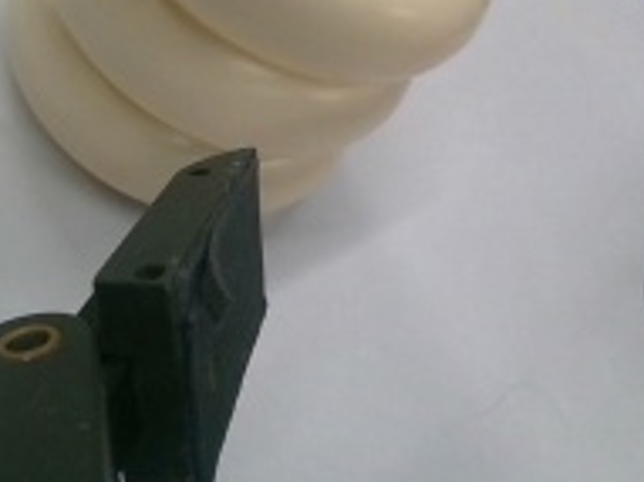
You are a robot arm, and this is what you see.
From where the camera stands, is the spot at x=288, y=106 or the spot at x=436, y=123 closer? The spot at x=288, y=106.
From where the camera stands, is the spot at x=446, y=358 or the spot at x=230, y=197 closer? The spot at x=230, y=197.
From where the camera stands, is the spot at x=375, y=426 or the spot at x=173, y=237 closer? The spot at x=173, y=237.
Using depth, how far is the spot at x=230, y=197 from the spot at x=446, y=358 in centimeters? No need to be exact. Approximately 16 cm.
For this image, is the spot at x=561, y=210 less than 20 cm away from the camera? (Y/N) N.
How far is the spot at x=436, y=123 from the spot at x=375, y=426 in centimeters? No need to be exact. Approximately 14 cm.
